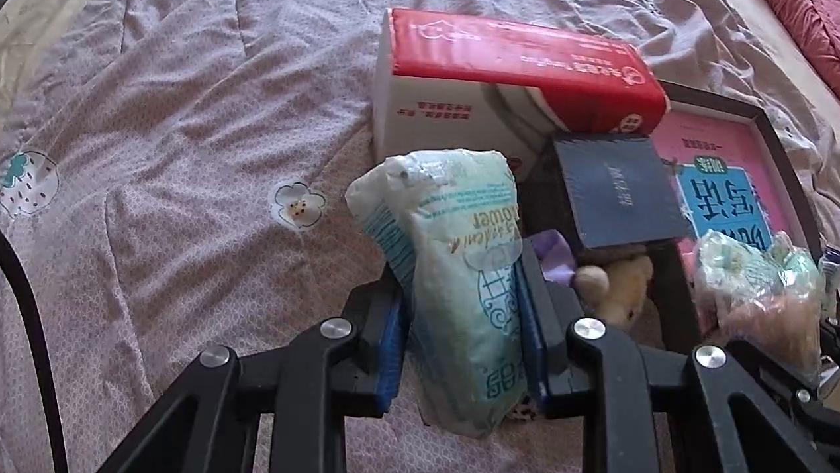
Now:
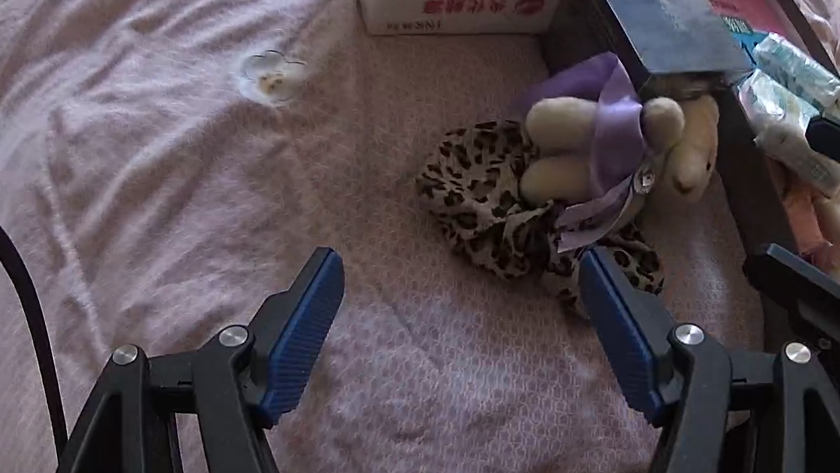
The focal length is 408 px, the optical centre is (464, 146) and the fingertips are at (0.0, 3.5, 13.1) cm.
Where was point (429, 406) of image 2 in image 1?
[387, 461]
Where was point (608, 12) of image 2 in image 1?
[564, 192]
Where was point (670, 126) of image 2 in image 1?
[594, 289]
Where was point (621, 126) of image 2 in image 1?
[556, 286]
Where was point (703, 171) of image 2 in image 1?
[625, 320]
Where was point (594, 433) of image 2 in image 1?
out of view
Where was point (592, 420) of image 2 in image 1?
out of view
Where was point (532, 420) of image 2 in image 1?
out of view
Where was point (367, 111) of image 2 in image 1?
[367, 245]
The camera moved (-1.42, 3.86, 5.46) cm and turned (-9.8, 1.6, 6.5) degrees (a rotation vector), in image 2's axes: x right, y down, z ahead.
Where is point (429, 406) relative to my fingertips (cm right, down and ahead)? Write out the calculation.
Same point in image 1: (387, 461)
Lens distortion: too large to triangulate
Estimated depth ≈ 12.2 cm
Right of the camera ≈ -1.2 cm
Down from the camera ≈ 9.1 cm
From the fingertips = (right, down, depth) - fingertips = (-1.2, 9.1, 12.2) - (0.0, 3.5, 13.1) = (-1.2, 5.6, -0.9) cm
Between the fingers? no
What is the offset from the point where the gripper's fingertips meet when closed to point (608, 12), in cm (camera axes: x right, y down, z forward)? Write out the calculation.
Same point in image 1: (564, 192)
Lens distortion: too large to triangulate
Estimated depth ≈ 16.1 cm
Right of the camera ≈ 6.2 cm
Down from the camera ≈ -5.8 cm
From the fingertips = (right, down, depth) - fingertips = (6.2, -5.8, 16.1) - (0.0, 3.5, 13.1) = (6.2, -9.3, 3.0) cm
Between the fingers? no
